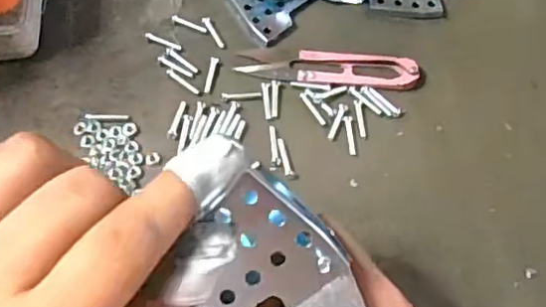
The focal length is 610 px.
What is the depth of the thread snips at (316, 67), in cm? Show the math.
Endpoints: (233, 67), (421, 81)
Actual size: about 10.8 cm
Size in pixels = sqrt((421 - 233)^2 + (81 - 67)^2) = 189 px
Depth = focal length * actual size / size in pixels = 610 * 10.8 / 189 = 34.9 cm
